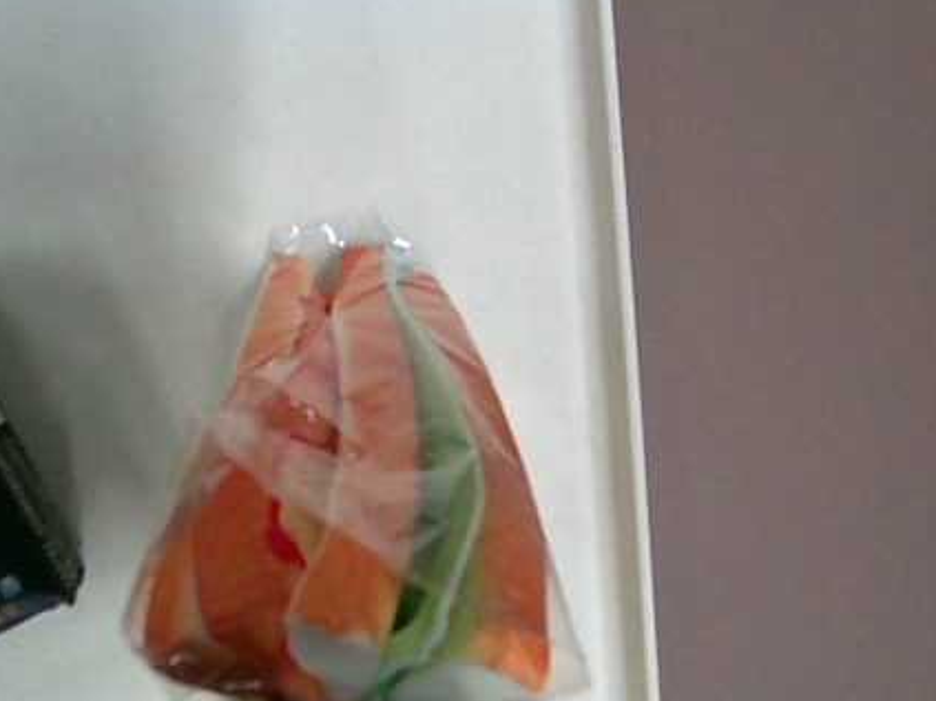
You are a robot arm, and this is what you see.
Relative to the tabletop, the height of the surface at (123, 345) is 0 mm.
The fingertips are 58 mm off the tabletop.
